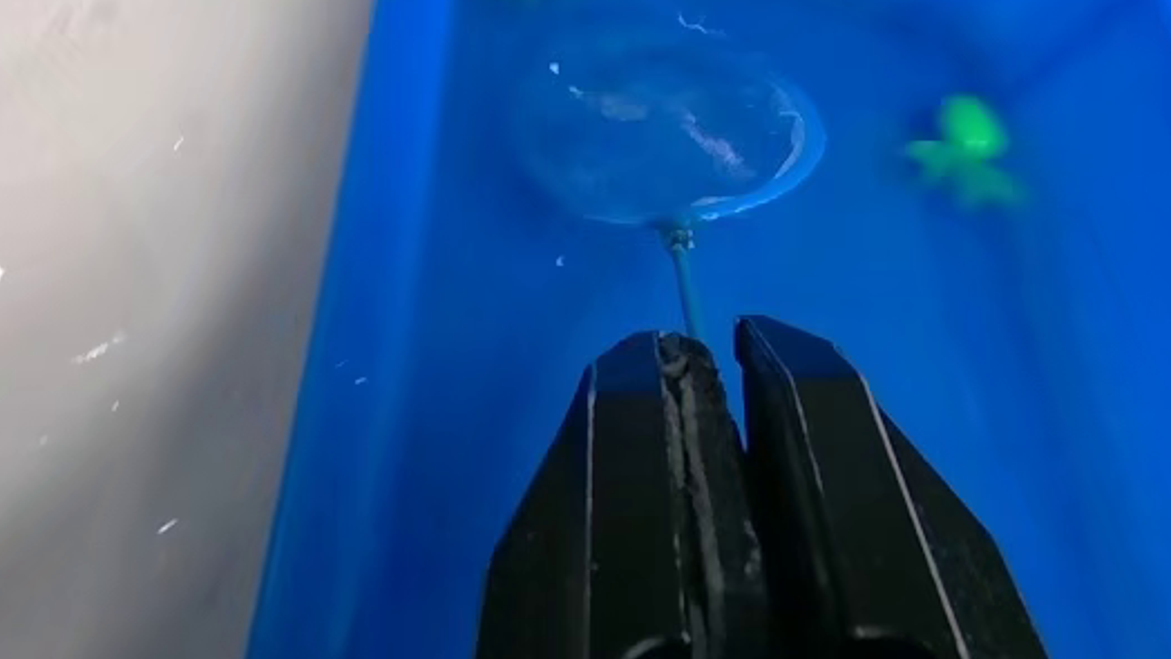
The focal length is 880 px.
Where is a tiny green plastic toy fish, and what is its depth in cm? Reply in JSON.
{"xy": [959, 159], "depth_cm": 23.8}
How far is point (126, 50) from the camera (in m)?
0.18
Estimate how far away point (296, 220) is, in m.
0.18
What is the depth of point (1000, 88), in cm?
26.0
